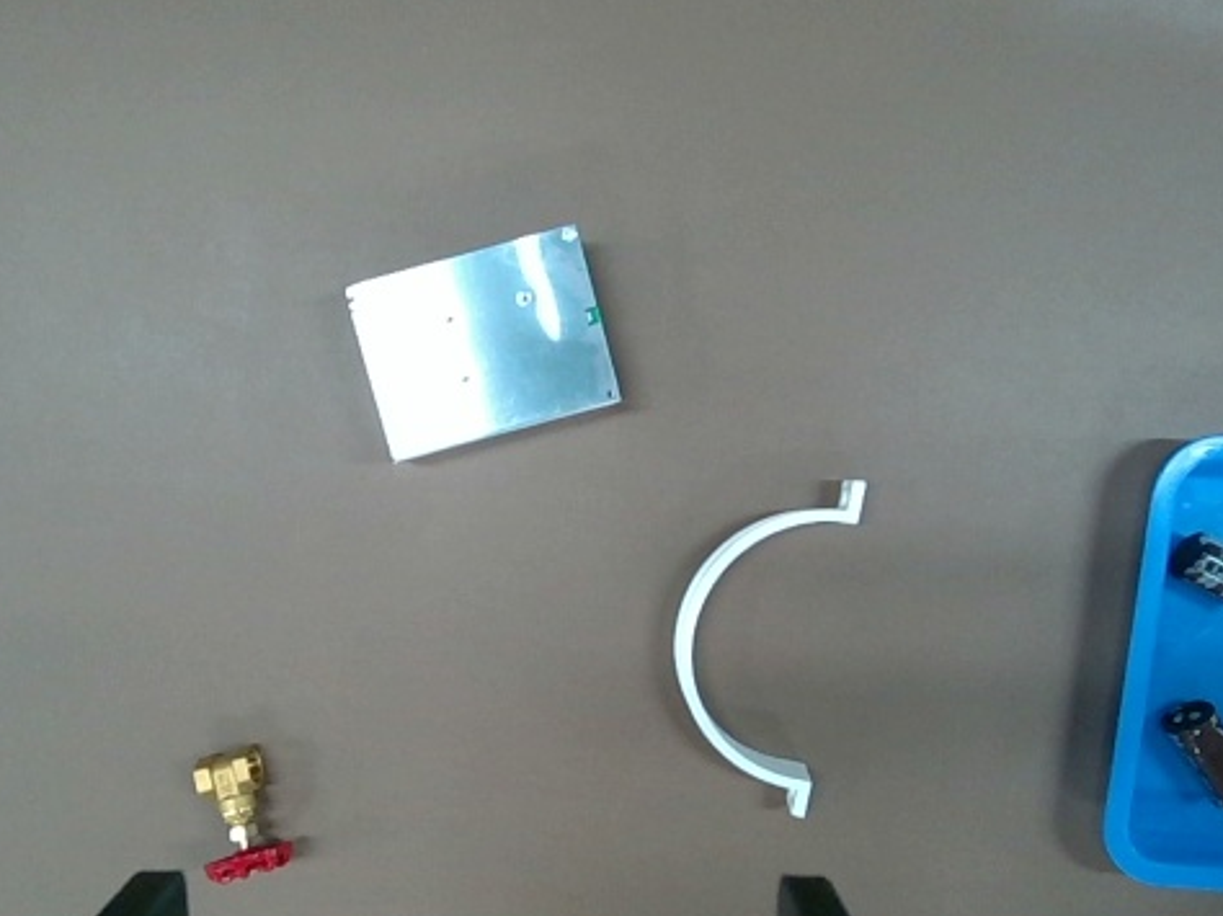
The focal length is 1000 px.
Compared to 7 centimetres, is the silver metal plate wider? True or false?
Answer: True.
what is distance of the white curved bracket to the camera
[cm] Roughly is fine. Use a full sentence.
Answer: The white curved bracket lies at roughly 58 centimetres from the camera.
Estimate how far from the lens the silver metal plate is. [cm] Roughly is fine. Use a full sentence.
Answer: From the viewpoint of this photo, the silver metal plate is 55 centimetres away.
